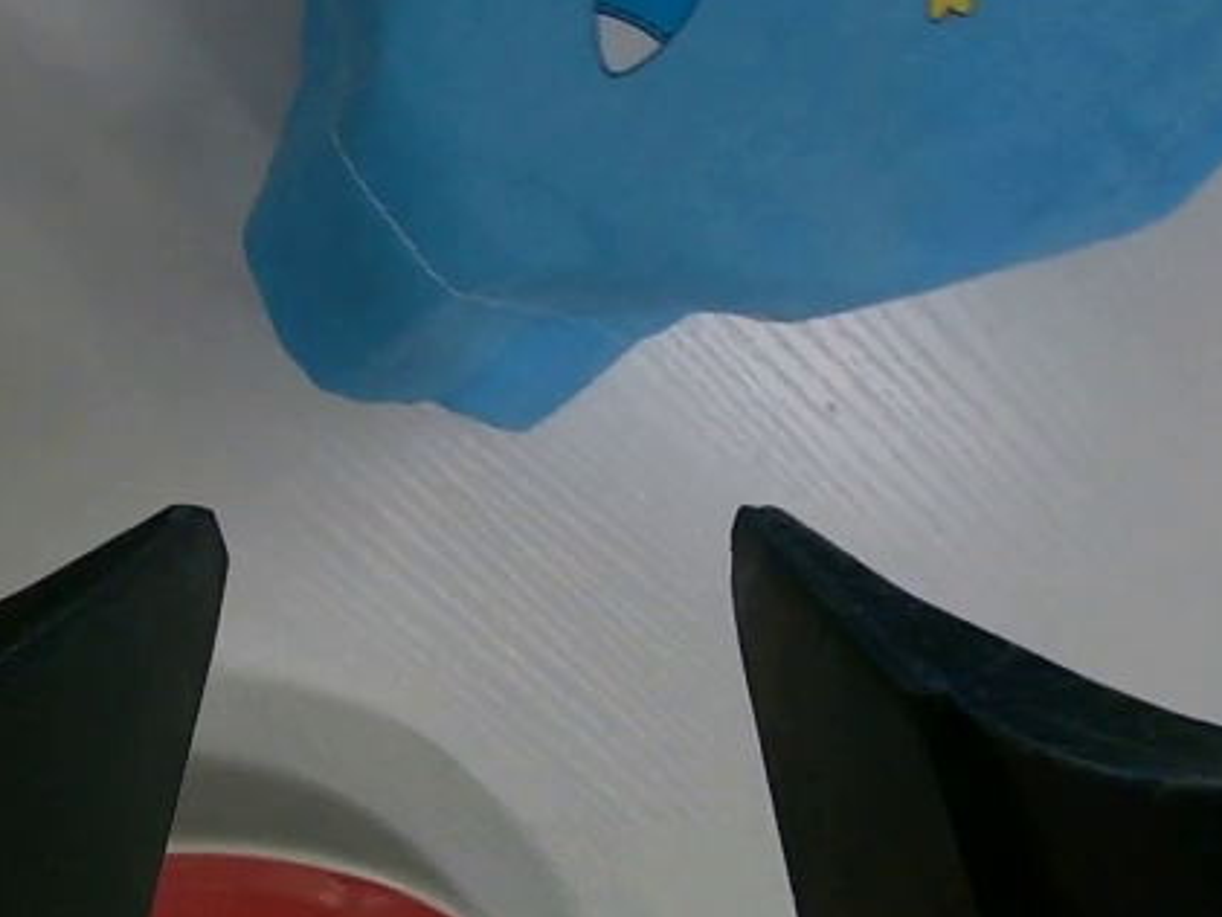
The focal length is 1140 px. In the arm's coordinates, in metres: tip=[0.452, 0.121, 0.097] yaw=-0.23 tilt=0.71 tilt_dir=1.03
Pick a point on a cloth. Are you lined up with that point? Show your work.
Cloth: pixel (759, 4)
Where the gripper would land if lowered straight down: (387, 411)
Offset right in the picture ~ 0.046 m
Offset up in the picture ~ 0.068 m
Picture right, in the arm's axes = (cos(yaw), sin(yaw)) = (cos(-0.23), sin(-0.23)) = (0.974, -0.228)
Picture up, in the arm's axes = (-sin(yaw), cos(yaw)) = (0.228, 0.974)
Move = offset right * picture right + offset up * picture up = 0.046 * (0.974, -0.228) + 0.068 * (0.228, 0.974) = (0.060, 0.056) m
New position = tip + move = (0.452, 0.121) + (0.060, 0.056) = (0.512, 0.177) m
Distance to move = sqrt(0.060**2 + 0.056**2) = 0.082 m
Lined up (within 0.02 m)? 0.082 >= 0.02, so no
